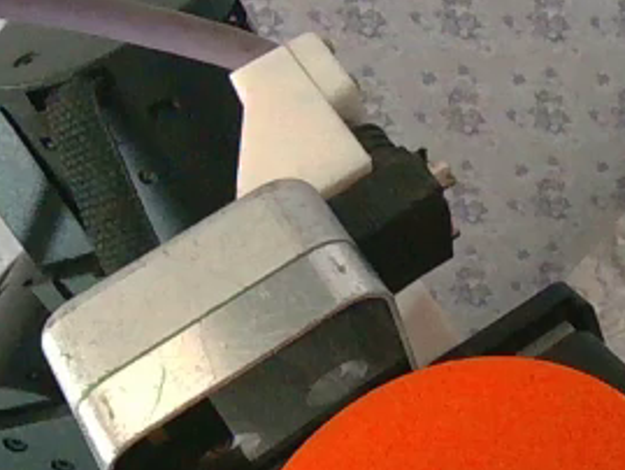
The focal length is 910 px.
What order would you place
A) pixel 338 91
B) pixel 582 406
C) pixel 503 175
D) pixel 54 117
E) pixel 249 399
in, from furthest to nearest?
pixel 503 175
pixel 54 117
pixel 338 91
pixel 249 399
pixel 582 406

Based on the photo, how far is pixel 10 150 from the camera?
210mm

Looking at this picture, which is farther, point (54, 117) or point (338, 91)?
point (54, 117)

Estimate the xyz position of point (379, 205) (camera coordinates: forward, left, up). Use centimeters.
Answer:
(13.1, -1.0, 0.4)

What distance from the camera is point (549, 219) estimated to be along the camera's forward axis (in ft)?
2.85

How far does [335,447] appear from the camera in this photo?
0.09 m

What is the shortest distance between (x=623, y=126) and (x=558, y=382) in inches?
32.39

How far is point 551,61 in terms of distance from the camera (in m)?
0.82

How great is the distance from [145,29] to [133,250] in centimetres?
6.8

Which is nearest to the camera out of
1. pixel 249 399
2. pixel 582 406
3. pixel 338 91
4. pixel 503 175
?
pixel 582 406

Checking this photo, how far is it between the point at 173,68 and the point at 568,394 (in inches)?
5.35

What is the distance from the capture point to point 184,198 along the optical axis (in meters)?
0.21

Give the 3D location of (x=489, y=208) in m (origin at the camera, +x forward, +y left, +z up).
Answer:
(0.855, -0.169, 0.026)

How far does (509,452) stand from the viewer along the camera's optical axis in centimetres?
8.4

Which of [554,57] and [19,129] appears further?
[554,57]

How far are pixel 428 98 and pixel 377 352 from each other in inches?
27.70

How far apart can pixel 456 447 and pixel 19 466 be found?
191mm

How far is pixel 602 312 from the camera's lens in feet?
2.45

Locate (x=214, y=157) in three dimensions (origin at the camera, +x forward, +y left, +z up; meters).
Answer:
(0.210, 0.021, 0.017)

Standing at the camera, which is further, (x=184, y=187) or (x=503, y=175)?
(x=503, y=175)

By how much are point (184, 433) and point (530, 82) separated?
0.76 m

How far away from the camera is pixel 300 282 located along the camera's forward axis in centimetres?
11.6

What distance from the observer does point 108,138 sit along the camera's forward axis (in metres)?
0.20
